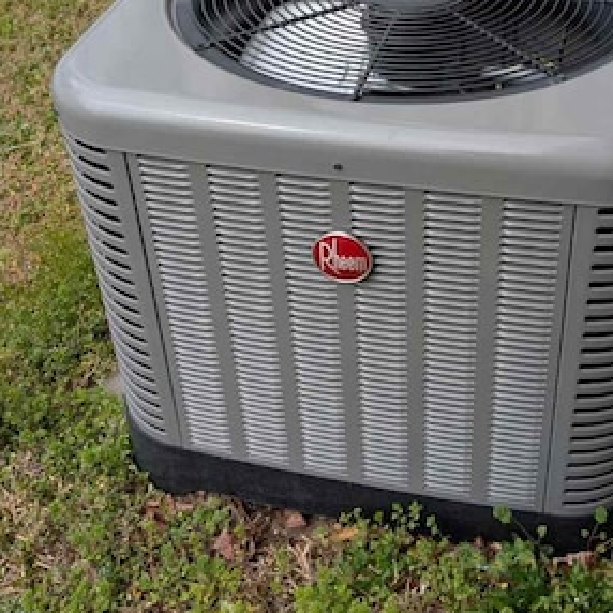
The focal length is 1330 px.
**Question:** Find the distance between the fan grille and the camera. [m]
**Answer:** around 1.65 m

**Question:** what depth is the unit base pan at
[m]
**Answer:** around 1.76 m

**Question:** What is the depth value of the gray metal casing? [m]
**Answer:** around 1.45 m

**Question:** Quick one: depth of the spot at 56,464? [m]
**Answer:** around 1.91 m

